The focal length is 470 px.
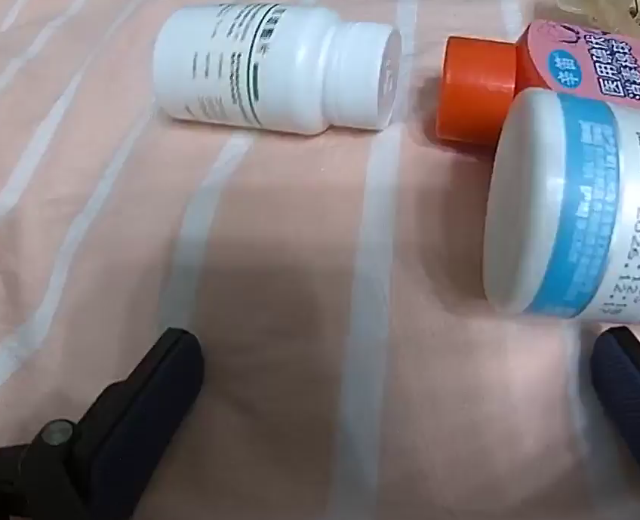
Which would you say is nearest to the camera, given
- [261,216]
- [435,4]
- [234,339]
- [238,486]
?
[238,486]

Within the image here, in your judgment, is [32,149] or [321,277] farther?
[32,149]

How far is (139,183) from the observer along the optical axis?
0.548ft

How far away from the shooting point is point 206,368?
118 mm

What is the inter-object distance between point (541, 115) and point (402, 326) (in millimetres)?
62

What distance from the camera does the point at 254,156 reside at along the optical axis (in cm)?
16.1

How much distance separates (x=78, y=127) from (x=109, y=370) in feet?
0.425

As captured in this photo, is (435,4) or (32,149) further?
(435,4)

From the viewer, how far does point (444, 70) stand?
5.04 inches

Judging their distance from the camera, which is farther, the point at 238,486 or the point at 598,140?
the point at 238,486

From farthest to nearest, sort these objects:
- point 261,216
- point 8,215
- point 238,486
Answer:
point 8,215 > point 261,216 > point 238,486

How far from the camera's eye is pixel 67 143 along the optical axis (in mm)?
189

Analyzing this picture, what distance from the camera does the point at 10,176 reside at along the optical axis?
0.180 m

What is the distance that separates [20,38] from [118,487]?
0.293 m

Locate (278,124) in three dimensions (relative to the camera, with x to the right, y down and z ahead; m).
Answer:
(-0.016, -0.047, 0.158)

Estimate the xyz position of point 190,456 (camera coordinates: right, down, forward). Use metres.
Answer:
(-0.033, 0.049, 0.105)

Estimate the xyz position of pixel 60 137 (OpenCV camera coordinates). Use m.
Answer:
(-0.127, -0.053, 0.192)

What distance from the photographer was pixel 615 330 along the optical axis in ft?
0.301

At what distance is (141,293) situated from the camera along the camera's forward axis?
136mm

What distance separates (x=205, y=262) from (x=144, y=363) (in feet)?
0.149

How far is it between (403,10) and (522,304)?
18.7cm

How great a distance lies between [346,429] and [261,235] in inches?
2.51

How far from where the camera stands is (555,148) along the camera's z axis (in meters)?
0.079
